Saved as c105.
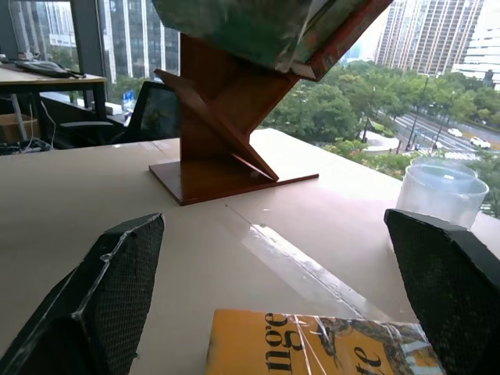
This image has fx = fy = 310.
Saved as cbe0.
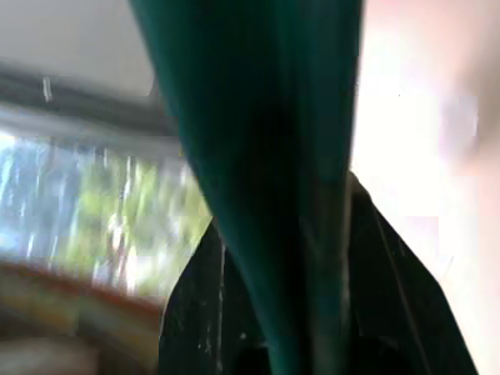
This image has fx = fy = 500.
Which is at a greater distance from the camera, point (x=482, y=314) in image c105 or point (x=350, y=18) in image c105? Point (x=350, y=18) in image c105.
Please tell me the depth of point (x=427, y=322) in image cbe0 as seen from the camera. 6.4 centimetres.
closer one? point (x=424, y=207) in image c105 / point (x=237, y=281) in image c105 Point (x=237, y=281) in image c105.
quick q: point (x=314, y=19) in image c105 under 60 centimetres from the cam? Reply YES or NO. YES.
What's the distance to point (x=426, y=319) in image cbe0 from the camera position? 6.5 centimetres.
